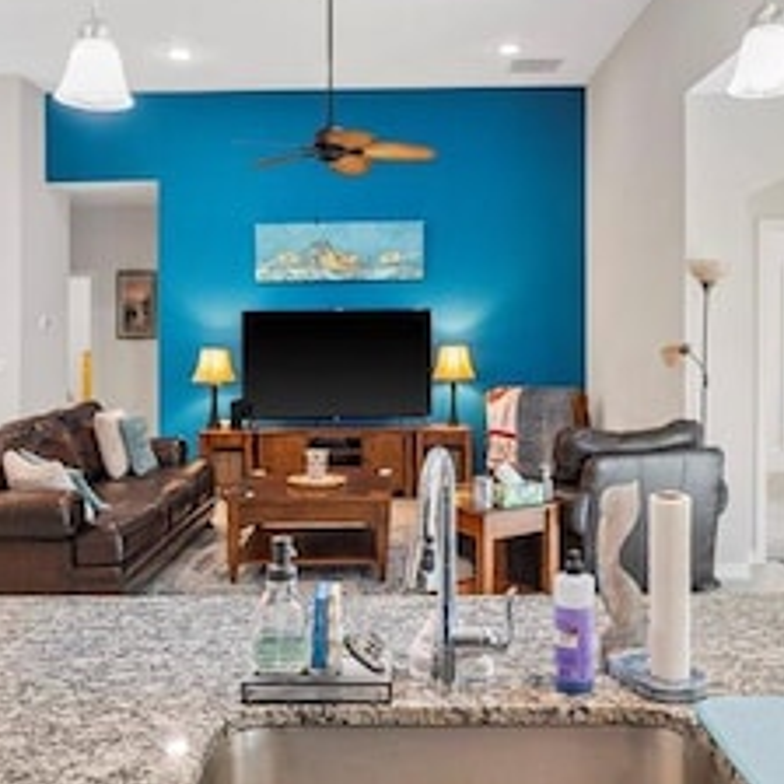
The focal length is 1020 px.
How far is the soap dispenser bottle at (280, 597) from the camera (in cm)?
154.0
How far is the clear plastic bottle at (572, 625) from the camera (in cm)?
149.3
